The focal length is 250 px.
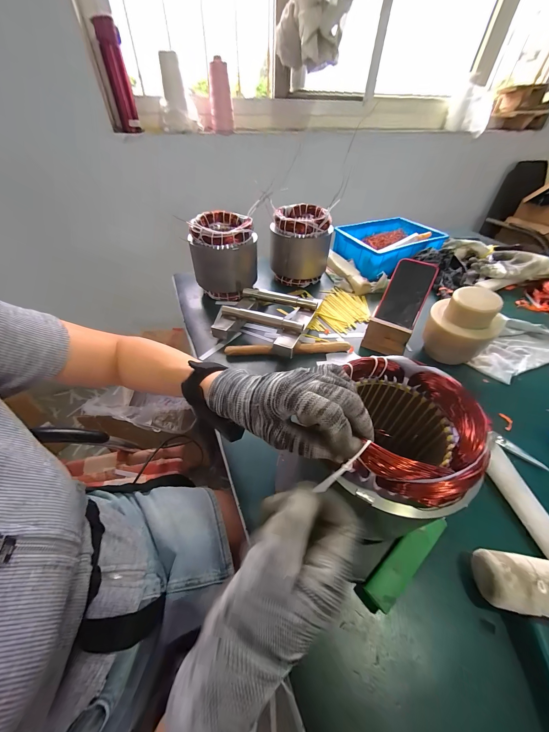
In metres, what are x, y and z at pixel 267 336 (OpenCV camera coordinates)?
(-0.016, -0.063, 0.552)

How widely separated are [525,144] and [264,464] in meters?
1.967

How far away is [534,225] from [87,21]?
1884 millimetres

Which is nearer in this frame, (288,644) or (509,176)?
(288,644)

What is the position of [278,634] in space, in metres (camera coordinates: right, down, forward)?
(0.002, 0.141, 0.131)

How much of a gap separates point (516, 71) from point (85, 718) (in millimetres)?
2570

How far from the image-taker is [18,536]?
177 mm

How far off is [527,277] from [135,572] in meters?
1.064

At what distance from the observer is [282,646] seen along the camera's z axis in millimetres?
129

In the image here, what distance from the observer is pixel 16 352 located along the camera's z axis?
0.231m

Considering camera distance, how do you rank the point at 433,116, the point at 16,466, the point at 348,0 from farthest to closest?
the point at 433,116
the point at 348,0
the point at 16,466

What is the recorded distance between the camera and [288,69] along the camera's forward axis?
841mm

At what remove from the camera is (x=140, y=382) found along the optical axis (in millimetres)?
329

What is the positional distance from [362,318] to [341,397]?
456 mm

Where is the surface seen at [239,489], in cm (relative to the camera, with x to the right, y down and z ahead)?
(-4.9, 16.9, 34.2)

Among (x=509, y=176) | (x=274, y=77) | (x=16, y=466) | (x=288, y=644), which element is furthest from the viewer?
(x=509, y=176)

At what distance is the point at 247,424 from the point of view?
22.6 cm

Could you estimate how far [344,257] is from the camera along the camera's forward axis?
2.508 feet

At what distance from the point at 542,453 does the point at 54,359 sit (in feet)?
2.122

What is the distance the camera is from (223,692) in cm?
12.1

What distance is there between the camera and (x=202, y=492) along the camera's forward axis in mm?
511

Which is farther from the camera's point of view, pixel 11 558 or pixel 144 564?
pixel 144 564

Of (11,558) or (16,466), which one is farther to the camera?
(16,466)
